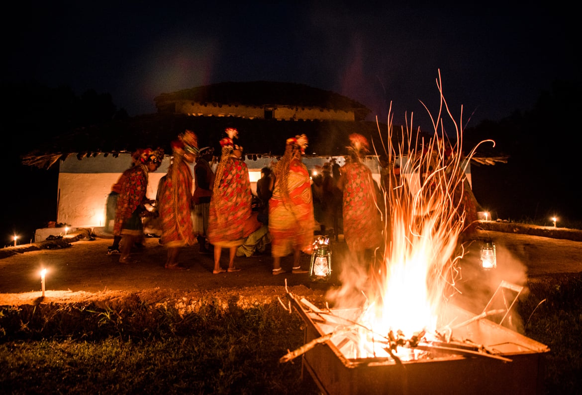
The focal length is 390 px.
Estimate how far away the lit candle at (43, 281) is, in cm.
384.2
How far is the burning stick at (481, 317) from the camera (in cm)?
241.0
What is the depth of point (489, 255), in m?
4.80
